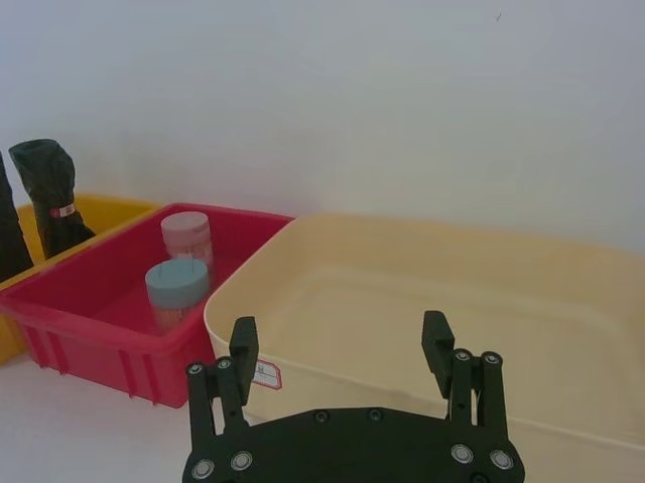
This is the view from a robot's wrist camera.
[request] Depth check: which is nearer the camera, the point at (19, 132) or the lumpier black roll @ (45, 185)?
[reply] the lumpier black roll @ (45, 185)
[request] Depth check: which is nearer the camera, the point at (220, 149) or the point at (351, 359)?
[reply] the point at (351, 359)
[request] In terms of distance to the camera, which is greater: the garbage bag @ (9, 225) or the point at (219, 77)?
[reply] the point at (219, 77)
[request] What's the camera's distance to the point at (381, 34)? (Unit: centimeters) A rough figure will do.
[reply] 36 cm
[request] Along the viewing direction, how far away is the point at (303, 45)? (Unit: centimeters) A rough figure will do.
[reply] 39 cm
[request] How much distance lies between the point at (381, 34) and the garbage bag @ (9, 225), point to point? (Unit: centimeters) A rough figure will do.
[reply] 39 cm
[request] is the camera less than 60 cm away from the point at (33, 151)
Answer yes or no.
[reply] yes
